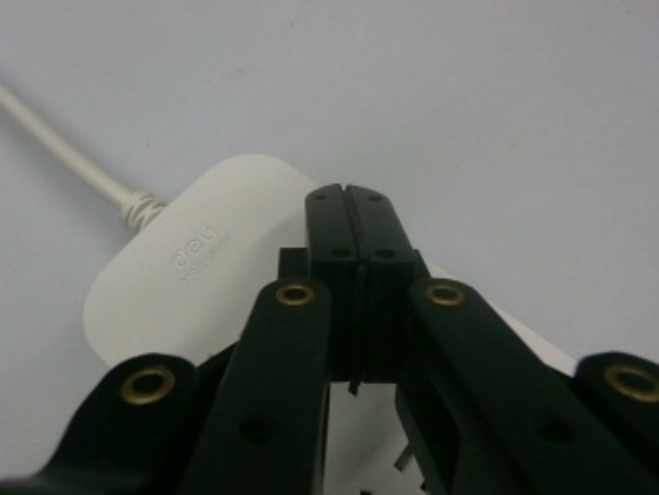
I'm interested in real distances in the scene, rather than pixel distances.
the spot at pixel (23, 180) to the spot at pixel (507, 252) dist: 17 centimeters
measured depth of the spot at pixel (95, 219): 15 centimeters
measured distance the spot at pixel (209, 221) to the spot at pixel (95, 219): 6 centimeters
